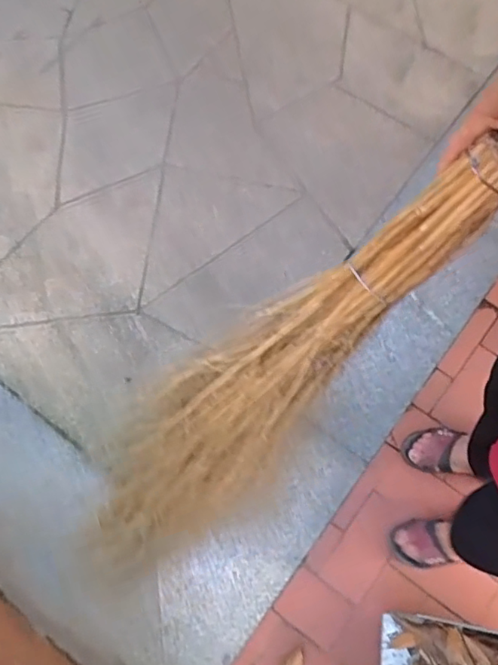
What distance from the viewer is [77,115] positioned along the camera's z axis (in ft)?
4.46

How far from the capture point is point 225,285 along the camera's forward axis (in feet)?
4.18

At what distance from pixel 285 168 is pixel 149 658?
1092mm

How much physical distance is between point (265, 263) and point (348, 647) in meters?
0.80

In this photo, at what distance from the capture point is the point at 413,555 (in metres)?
1.00

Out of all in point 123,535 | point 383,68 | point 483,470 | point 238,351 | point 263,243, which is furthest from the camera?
point 383,68

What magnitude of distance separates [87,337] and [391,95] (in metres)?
0.96

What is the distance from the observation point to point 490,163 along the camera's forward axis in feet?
1.54

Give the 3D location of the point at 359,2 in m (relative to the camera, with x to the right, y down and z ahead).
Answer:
(0.300, -0.876, 1.499)

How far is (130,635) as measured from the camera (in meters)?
1.03

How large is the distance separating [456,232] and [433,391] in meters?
0.69

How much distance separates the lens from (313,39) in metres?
1.49

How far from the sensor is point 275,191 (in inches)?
52.87

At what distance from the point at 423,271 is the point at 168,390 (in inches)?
15.37

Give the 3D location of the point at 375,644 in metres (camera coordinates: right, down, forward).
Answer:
(0.232, 0.567, 0.970)

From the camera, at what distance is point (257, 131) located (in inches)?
56.36

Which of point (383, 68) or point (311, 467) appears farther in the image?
point (383, 68)

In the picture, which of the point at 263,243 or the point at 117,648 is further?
the point at 263,243

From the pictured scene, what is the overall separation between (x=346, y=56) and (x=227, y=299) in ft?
2.41

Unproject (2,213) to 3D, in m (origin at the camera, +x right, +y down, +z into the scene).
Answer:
(-0.584, -0.282, 1.398)

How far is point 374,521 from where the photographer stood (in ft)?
3.49

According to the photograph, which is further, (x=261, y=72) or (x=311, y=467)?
(x=261, y=72)

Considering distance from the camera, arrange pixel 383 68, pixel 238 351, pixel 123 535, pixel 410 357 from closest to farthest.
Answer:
pixel 238 351 < pixel 123 535 < pixel 410 357 < pixel 383 68
